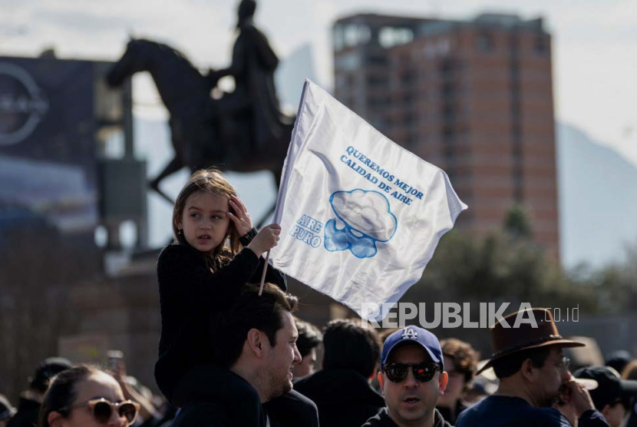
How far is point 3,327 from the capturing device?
63518 millimetres

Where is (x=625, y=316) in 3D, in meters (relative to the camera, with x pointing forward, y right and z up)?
(68.33, 9.81, -3.30)

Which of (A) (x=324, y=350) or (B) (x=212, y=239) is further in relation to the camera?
(A) (x=324, y=350)

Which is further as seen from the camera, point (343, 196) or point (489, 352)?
point (489, 352)

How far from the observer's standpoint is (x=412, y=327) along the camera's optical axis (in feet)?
28.0

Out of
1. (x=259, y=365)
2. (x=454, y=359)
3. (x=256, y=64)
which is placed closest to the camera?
(x=259, y=365)

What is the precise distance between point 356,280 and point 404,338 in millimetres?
453

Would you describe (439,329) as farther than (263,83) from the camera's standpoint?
Yes

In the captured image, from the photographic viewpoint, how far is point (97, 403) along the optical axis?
7.53m

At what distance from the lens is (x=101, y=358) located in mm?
25242

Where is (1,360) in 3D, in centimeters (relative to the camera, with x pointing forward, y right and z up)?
(6000, -889, -413)

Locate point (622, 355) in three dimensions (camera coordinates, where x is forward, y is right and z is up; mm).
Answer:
(14599, 2075, -973)

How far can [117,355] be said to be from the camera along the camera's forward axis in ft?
38.8

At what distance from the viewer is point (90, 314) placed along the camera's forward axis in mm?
31604

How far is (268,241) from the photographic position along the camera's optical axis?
7229 millimetres

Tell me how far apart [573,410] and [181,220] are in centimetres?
255

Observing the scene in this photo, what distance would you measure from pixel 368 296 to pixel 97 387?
1.47m

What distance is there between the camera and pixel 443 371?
8.49 m

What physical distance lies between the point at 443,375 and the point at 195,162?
20.9 metres

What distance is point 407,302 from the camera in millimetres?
31837

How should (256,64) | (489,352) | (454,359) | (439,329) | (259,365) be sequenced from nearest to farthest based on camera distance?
1. (259,365)
2. (454,359)
3. (256,64)
4. (439,329)
5. (489,352)

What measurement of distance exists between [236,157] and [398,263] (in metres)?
22.0

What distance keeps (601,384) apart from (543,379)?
2392mm
